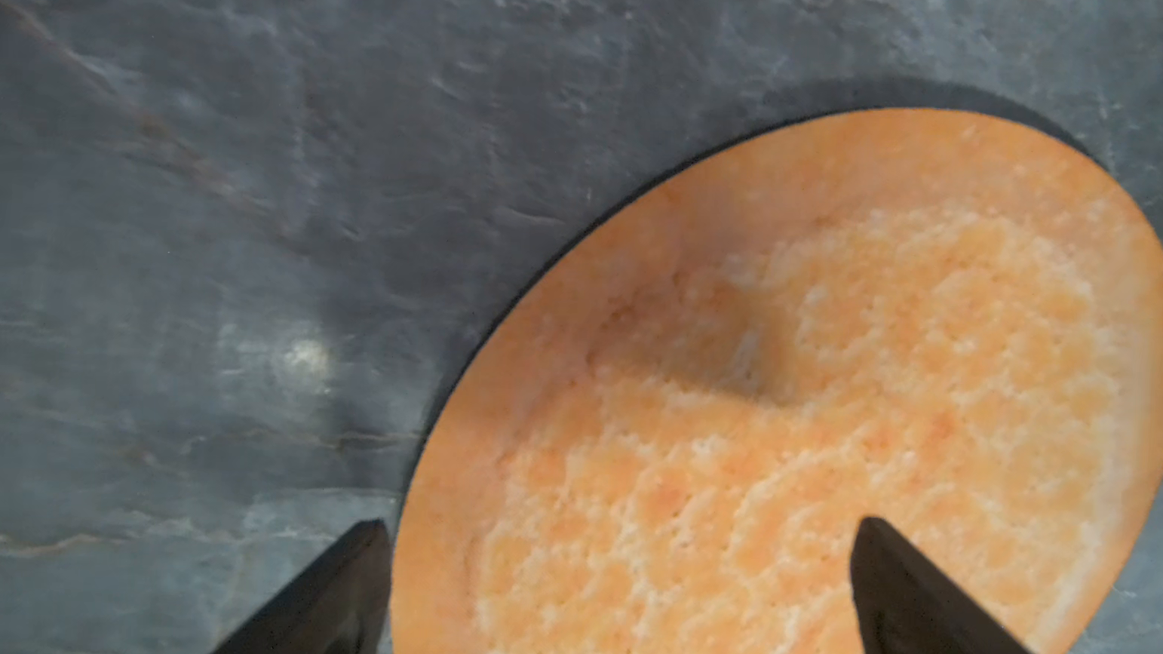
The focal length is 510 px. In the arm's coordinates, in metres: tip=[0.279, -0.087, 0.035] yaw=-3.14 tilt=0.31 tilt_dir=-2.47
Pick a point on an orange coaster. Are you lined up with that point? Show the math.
Orange coaster: pixel (870, 320)
Going straight down, the gripper lands at: (588, 496)
Gap right in the picture ≈ 0.061 m
Gap up in the picture ≈ 0.033 m
Picture right, in the arm's axes = (cos(yaw), sin(yaw)) = (cos(-3.14), sin(-3.14)) = (-1.000, -0.002)
Picture up, in the arm's axes = (-sin(yaw), cos(yaw)) = (0.002, -1.000)
Move = gap right × picture right + gap up × picture up = 0.061 × (-1.000, -0.002) + 0.033 × (0.002, -1.000) = (-0.061, -0.033) m
Goal = tip + move = (0.279, -0.087) + (-0.061, -0.033) = (0.218, -0.120) m
Distance to move = √((-0.061)² + (-0.033)²) = 0.069 m
Lined up (within 0.02 m)? 0.069 ≥ 0.02, so no
